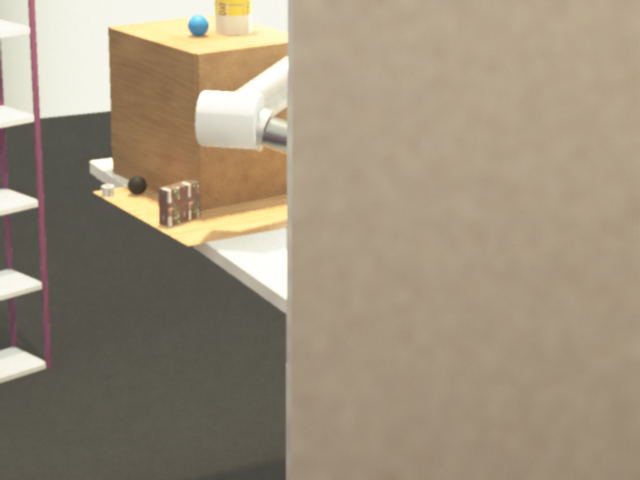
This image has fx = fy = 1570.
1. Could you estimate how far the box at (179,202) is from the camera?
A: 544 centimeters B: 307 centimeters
B
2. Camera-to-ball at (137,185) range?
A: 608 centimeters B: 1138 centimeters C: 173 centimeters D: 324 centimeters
D
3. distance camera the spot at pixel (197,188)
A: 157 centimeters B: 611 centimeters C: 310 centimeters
C
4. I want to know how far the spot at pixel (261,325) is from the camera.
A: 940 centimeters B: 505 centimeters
B
